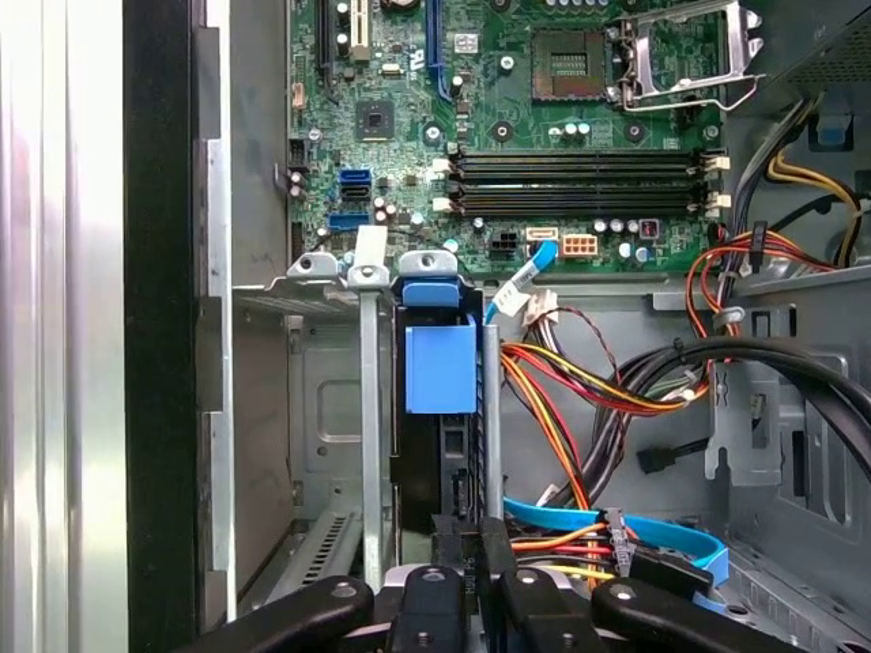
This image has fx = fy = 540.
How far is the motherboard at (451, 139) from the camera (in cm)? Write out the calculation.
Actual span ~ 24.2 cm
Edge pixels: (289, 139), (719, 139)
Span in the image = 719 - 289 = 430 px
Distance from the camera = focal length * actual span / span in the image = 540 * 24.2 / 430 = 30.4 cm
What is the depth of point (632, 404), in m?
0.240
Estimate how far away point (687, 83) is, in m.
0.289
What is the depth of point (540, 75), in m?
0.303
